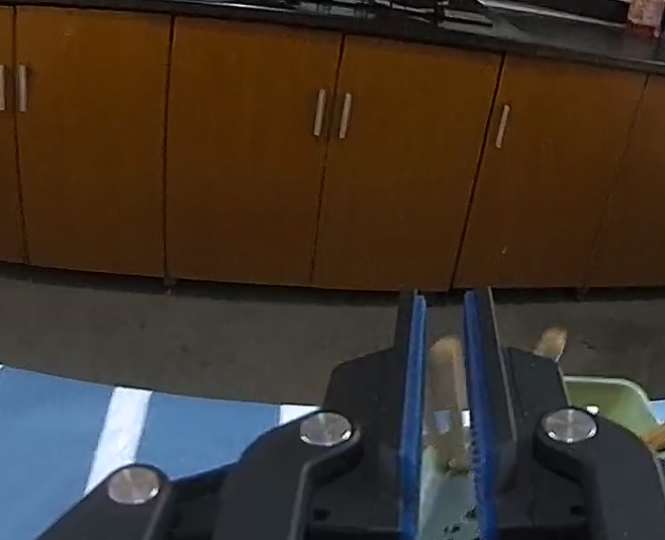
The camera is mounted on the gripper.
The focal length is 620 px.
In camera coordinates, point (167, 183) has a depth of 142.8 centimetres.
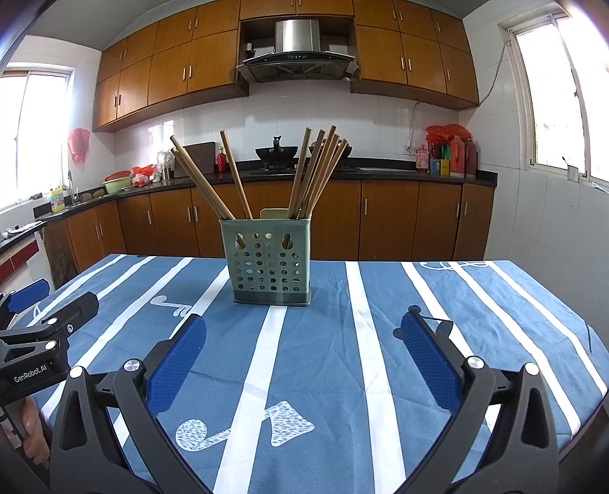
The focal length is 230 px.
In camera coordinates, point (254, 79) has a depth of 156.3 centimetres.
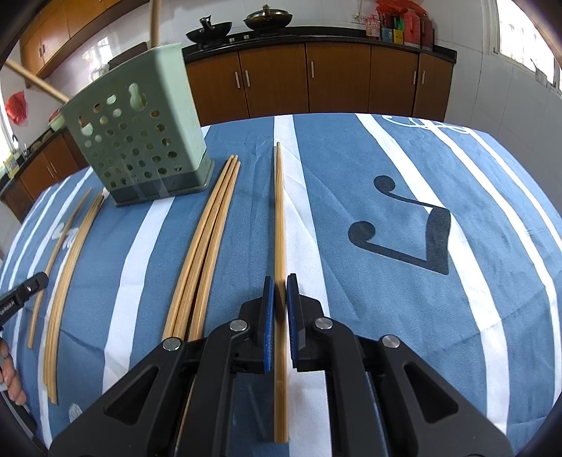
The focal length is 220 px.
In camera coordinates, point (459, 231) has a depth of 14.1 centimetres.
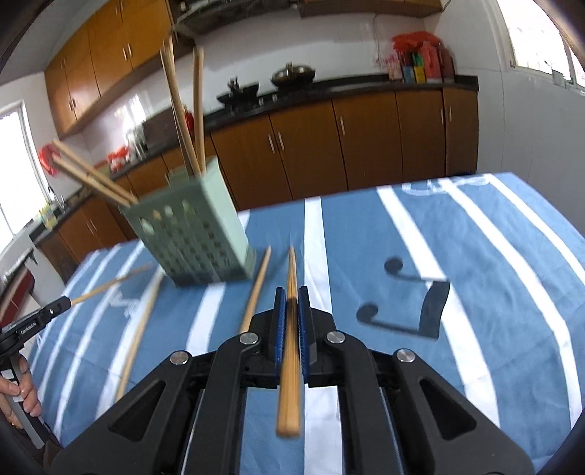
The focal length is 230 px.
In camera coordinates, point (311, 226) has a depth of 33.9 centimetres.
